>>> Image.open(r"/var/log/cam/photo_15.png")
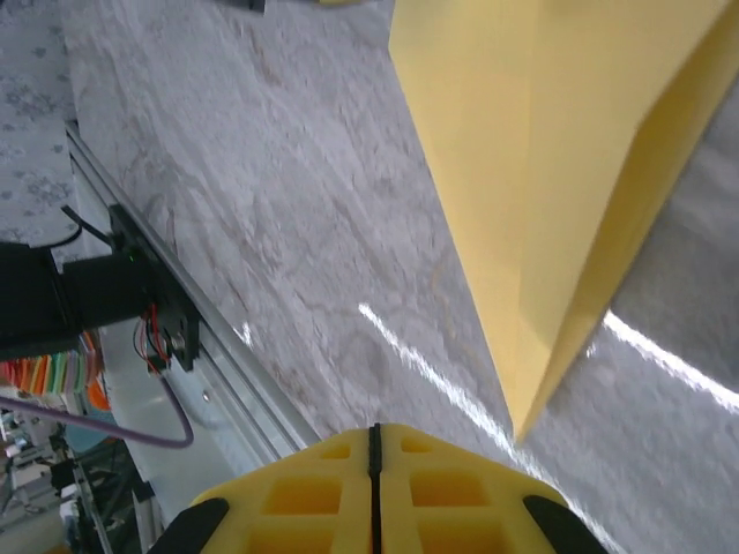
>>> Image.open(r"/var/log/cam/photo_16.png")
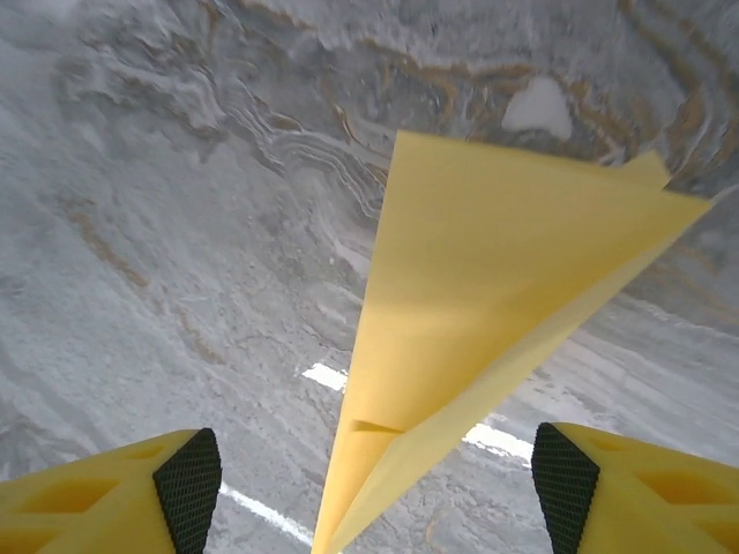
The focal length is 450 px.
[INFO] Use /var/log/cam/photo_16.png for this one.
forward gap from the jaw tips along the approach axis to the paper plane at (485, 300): 6.6 cm
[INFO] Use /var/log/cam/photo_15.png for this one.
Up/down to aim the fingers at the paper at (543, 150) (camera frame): Up
